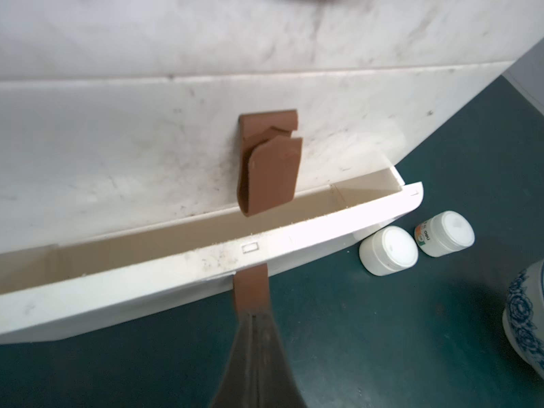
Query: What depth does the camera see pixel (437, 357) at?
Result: About 20 cm
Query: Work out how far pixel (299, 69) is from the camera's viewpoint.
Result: About 6 cm
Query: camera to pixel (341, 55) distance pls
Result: About 7 cm
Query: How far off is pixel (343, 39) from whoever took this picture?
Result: About 6 cm
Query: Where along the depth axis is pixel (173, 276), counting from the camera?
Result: About 9 cm
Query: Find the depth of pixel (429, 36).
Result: About 7 cm
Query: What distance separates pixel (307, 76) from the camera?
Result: About 7 cm
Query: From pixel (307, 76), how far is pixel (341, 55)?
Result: About 1 cm
